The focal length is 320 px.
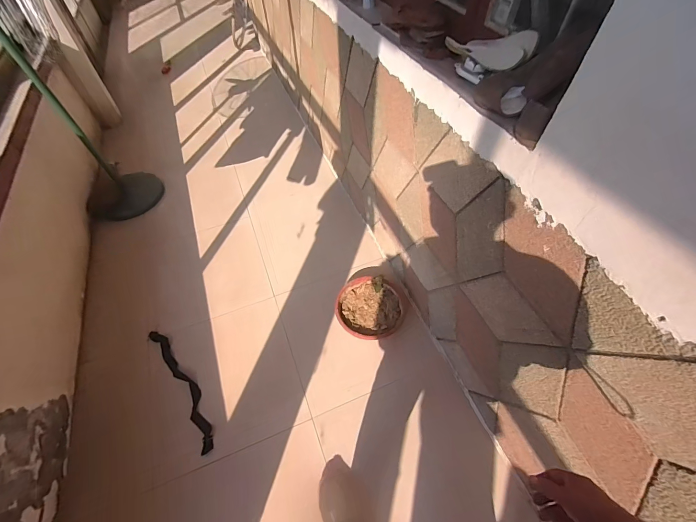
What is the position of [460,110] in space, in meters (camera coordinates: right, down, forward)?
(0.286, -0.382, 0.812)

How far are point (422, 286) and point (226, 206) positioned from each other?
4.238 ft

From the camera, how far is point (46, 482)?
3.492ft

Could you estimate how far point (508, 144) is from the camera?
711mm

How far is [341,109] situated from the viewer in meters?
1.66

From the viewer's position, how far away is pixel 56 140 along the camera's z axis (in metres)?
1.61

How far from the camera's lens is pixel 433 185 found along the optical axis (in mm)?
1062

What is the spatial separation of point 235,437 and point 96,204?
4.945 ft

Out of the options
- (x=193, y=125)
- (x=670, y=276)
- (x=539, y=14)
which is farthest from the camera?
(x=193, y=125)

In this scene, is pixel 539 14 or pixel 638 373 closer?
pixel 638 373

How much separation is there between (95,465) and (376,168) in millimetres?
1589

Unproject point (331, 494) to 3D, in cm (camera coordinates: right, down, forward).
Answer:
(-5.6, 81.5, 111.4)

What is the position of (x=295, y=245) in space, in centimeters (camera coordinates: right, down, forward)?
(-29.0, -8.5, 175.2)

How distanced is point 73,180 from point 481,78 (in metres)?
1.99

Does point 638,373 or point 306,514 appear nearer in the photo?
point 638,373

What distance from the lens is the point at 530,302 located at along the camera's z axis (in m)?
0.80

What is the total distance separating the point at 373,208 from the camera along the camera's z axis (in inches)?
65.66

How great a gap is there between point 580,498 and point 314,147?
2.19 m

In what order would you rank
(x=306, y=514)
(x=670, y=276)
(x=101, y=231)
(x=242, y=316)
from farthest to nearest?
(x=101, y=231) > (x=242, y=316) > (x=306, y=514) > (x=670, y=276)

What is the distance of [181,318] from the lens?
151.3cm

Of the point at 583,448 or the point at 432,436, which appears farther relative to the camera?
the point at 432,436

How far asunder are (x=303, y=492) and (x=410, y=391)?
52.9cm

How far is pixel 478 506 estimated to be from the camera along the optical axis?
1064mm
